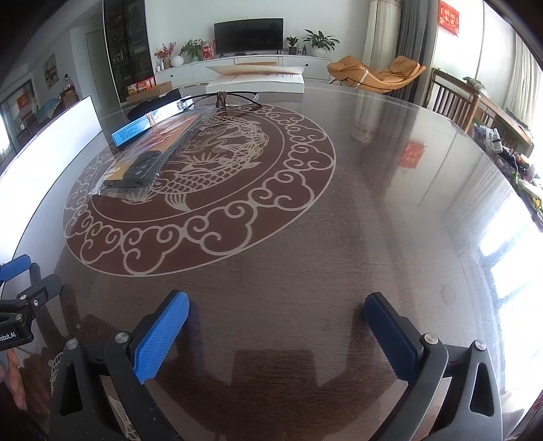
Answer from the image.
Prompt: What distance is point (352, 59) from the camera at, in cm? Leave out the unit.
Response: 146.2

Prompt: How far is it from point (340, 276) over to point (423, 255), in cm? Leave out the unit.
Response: 7.5

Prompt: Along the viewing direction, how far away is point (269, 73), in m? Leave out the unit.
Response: 0.392

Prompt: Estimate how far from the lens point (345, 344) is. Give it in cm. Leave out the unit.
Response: 9.9

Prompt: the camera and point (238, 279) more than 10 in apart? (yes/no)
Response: no

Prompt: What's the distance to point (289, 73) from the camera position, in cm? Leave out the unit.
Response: 39.7

